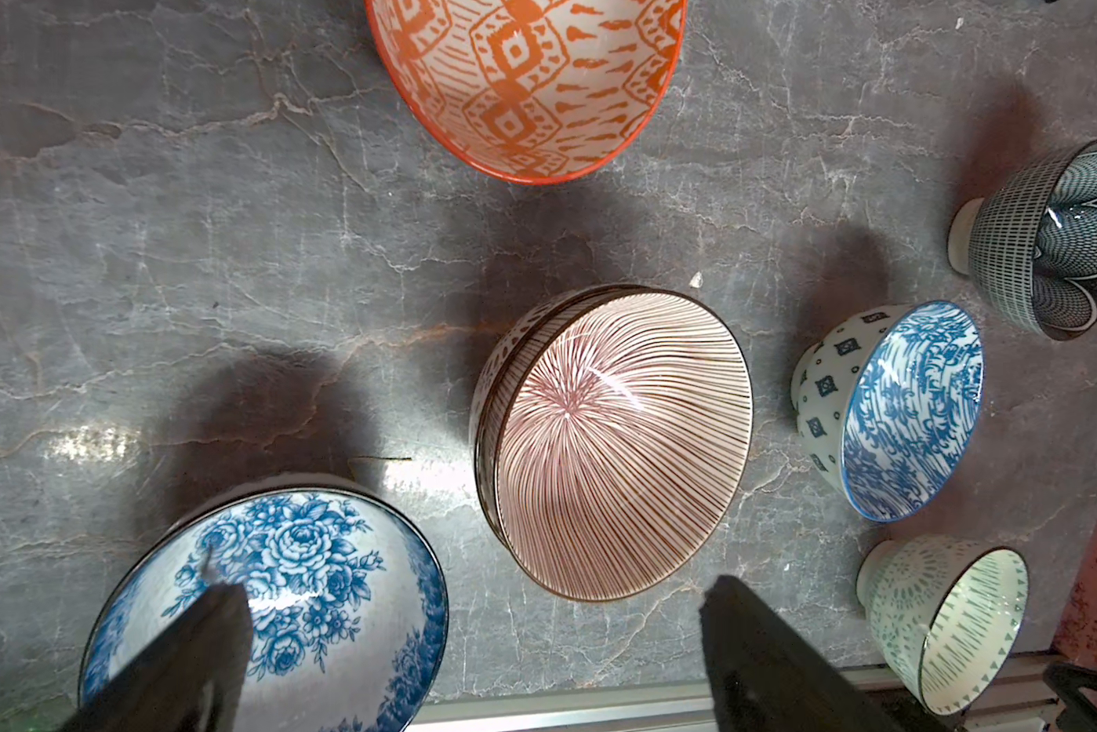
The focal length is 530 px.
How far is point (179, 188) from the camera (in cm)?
19.2
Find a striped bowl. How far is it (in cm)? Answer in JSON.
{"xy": [612, 398], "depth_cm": 24.3}
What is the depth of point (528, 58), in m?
0.220
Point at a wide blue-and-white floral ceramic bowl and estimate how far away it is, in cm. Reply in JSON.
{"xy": [330, 559], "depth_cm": 22.6}
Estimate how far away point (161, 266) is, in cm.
19.4
